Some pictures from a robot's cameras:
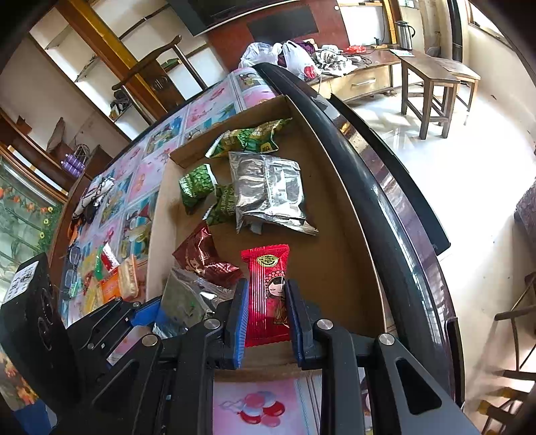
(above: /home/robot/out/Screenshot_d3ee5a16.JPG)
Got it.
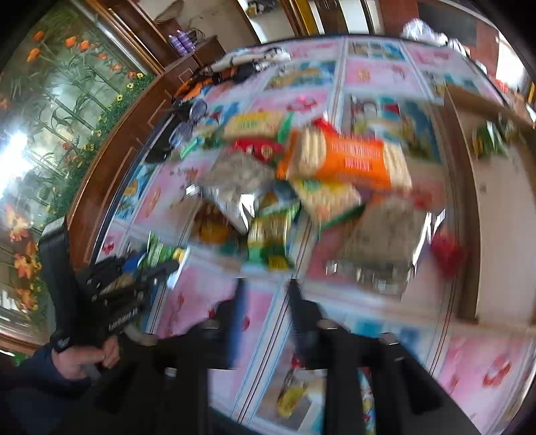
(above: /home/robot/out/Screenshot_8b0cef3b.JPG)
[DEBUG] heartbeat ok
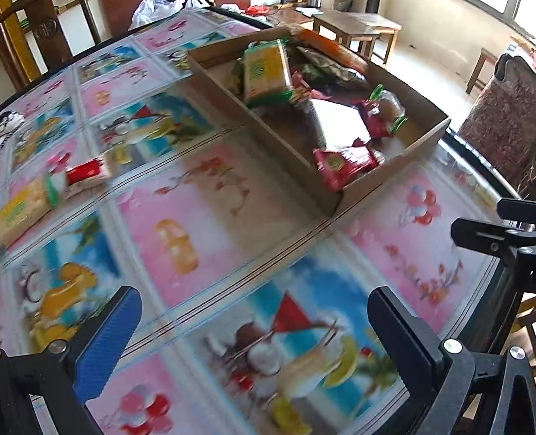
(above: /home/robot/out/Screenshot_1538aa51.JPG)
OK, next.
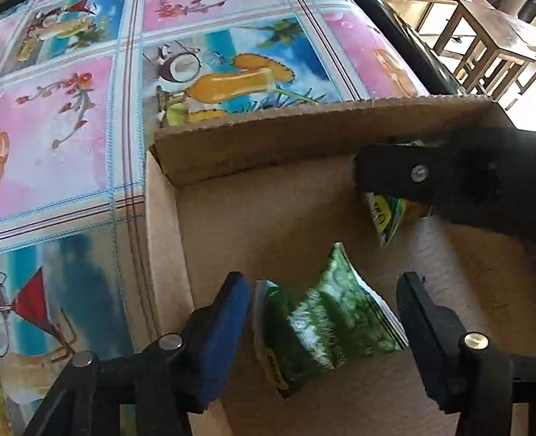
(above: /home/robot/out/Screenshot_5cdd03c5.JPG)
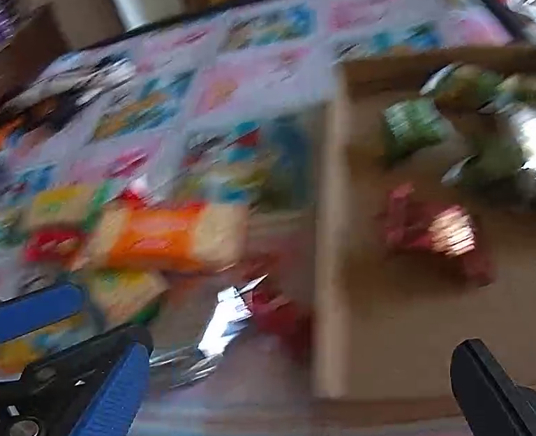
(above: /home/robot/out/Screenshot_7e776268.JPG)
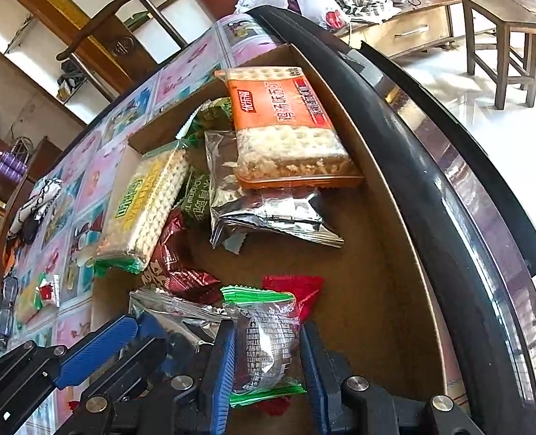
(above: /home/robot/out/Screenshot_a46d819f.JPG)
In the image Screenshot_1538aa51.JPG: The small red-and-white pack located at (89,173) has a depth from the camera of 8.9 inches.
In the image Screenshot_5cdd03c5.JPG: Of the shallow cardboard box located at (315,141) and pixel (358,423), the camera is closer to pixel (358,423).
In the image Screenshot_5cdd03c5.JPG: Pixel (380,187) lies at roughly 4.5 inches from the camera.
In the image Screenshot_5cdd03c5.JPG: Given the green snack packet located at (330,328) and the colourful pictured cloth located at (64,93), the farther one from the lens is the colourful pictured cloth.
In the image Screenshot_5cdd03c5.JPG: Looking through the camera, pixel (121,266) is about 5.8 inches away.
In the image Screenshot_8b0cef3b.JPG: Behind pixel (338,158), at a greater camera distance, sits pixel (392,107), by 1.7 inches.
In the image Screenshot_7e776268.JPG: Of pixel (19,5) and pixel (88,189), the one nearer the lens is pixel (88,189).
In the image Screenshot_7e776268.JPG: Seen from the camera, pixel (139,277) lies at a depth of 11.5 inches.
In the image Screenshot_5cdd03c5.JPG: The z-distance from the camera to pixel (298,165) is 6.7 inches.
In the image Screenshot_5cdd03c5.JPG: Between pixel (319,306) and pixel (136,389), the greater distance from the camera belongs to pixel (319,306).
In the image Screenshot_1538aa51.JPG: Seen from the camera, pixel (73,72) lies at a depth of 15.4 inches.
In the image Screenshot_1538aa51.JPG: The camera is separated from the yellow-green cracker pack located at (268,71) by 10.2 inches.
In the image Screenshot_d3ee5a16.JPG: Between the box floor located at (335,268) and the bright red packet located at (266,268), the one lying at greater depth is the box floor.
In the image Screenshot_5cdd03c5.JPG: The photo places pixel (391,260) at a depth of 5.9 inches.
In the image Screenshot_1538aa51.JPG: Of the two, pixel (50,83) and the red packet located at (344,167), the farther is pixel (50,83).
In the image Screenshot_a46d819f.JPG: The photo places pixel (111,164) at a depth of 15.1 inches.
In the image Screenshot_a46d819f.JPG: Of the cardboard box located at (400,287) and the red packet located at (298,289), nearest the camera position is the cardboard box.
